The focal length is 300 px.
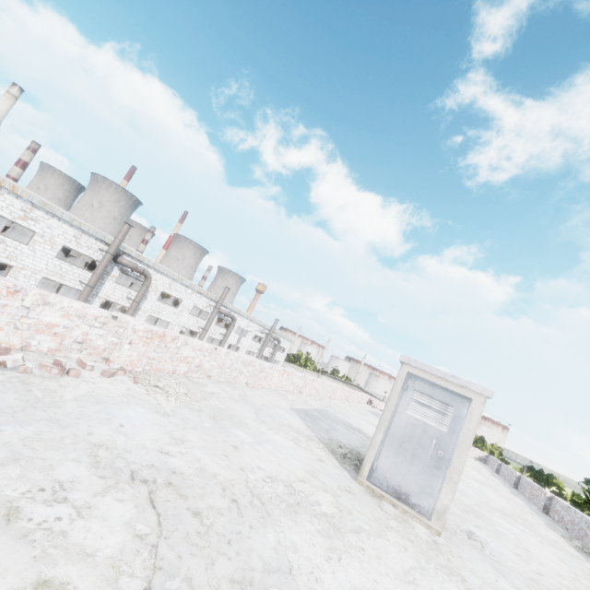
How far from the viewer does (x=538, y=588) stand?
4254 millimetres

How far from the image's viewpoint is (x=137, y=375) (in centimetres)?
510

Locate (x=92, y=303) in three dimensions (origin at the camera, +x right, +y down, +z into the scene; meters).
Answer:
(-16.02, 0.69, 23.36)

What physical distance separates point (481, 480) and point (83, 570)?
15.9m

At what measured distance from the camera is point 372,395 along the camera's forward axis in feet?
206

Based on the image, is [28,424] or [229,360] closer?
[28,424]

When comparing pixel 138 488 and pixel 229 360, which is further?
pixel 229 360

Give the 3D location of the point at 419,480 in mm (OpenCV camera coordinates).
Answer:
(2000, 2974, 4723)

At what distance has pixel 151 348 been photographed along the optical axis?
5402 mm

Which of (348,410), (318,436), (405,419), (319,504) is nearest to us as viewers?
(319,504)

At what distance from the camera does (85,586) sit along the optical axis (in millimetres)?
1528

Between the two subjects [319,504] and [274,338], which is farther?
[274,338]

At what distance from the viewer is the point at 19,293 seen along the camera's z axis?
372 cm

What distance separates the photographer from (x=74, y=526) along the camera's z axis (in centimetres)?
182

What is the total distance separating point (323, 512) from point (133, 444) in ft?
7.49

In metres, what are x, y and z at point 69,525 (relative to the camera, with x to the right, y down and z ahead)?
(-1.39, 1.42, 1.82)

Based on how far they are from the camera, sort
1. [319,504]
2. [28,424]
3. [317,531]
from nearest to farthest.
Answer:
[28,424], [317,531], [319,504]

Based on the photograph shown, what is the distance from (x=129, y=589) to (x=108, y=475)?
1.01 m

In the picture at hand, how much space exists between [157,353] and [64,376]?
2.03 m

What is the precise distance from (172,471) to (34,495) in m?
1.16

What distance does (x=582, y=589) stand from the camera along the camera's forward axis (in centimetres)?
509

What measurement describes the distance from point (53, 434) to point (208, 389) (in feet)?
13.0

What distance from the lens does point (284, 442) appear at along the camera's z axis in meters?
5.29
